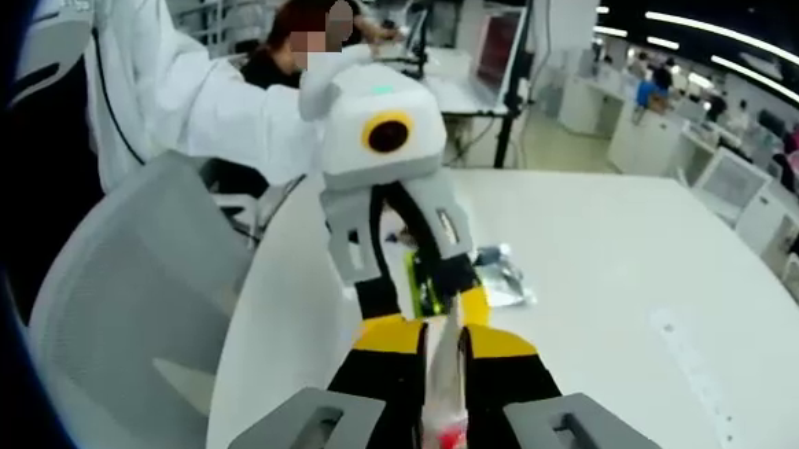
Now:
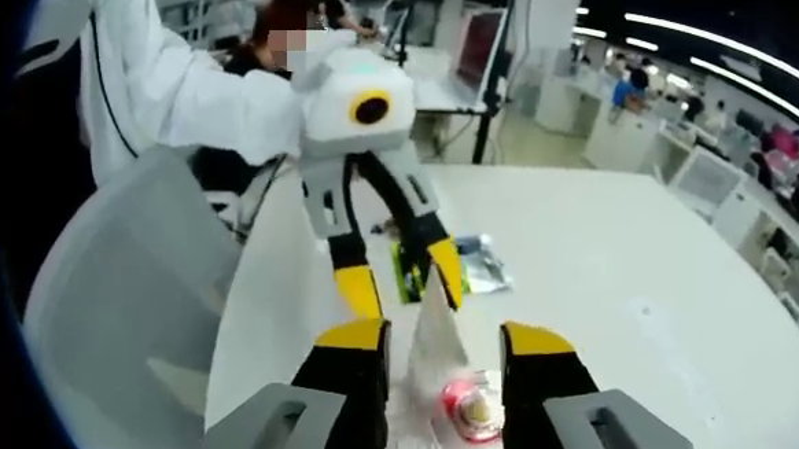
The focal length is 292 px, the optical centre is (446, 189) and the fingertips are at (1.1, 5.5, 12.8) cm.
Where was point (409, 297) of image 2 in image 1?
[422, 311]
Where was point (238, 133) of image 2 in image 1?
[260, 151]
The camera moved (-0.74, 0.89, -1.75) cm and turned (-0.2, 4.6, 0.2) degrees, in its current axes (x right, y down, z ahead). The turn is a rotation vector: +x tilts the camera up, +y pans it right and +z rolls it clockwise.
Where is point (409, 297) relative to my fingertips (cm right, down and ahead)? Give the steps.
In image 1: (422, 311)
Lens distortion: too large to triangulate
Depth ≈ 34.4 cm
Right of the camera ≈ -4.6 cm
Down from the camera ≈ 13.5 cm
Offset = (right, down, depth) − fingertips = (-4.6, 13.5, 34.4) − (1.1, 5.5, 12.8) = (-5.7, 8.0, 21.6) cm
Between the fingers? no
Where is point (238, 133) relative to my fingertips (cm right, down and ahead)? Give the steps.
In image 1: (260, 151)
Lens distortion: too large to triangulate
Depth ≈ 22.9 cm
Right of the camera ≈ -20.4 cm
Down from the camera ≈ -5.4 cm
Offset = (right, down, depth) − fingertips = (-20.4, -5.4, 22.9) − (1.1, 5.5, 12.8) = (-21.5, -10.9, 10.1) cm
Between the fingers? no
